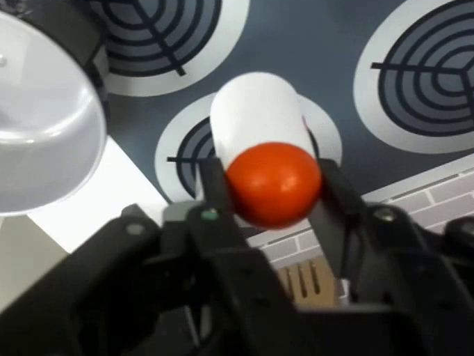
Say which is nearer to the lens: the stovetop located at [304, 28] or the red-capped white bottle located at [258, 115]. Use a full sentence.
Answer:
Comparing the stovetop located at [304, 28] with the red-capped white bottle located at [258, 115], the nearer to the camera is the red-capped white bottle.
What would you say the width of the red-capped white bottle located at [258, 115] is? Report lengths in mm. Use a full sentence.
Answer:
From the image, the width of the red-capped white bottle located at [258, 115] is estimated at 30 millimetres.
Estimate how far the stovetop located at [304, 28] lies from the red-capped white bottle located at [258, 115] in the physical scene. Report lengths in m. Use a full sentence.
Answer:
Measured in 3D, the distance from the red-capped white bottle located at [258, 115] to the stovetop located at [304, 28] is 0.116 metres.
